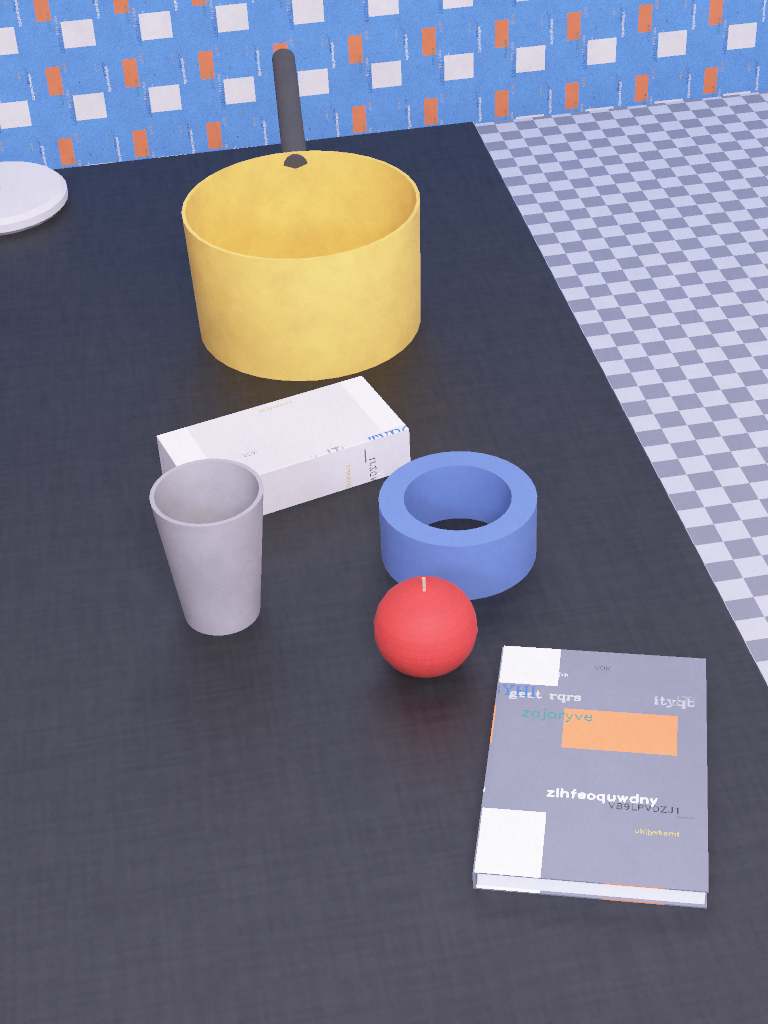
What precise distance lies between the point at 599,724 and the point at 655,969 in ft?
0.574

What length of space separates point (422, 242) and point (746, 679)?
642 mm

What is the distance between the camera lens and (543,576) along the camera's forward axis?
116.9 centimetres

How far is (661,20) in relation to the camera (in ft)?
12.172

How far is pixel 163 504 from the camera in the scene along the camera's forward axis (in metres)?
1.111

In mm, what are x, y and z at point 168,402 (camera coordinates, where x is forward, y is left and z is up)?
(1368, 177, 90)

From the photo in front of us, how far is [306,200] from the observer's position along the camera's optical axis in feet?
4.908

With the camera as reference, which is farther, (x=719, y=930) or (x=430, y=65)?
(x=430, y=65)

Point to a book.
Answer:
[597, 778]

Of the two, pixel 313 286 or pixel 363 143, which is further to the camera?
pixel 363 143

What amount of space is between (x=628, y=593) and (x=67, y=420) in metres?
0.490

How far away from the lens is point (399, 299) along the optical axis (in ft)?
4.538

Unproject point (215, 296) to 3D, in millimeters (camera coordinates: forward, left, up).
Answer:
(1369, 139, 178)

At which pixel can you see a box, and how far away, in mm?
(301, 442), 1246 mm

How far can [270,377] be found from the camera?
54.68 inches

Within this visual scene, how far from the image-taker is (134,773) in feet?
3.394

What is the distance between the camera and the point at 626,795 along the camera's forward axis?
38.70 inches

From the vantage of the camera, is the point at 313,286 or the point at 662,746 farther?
the point at 313,286

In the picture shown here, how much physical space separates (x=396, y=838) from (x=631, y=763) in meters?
0.149
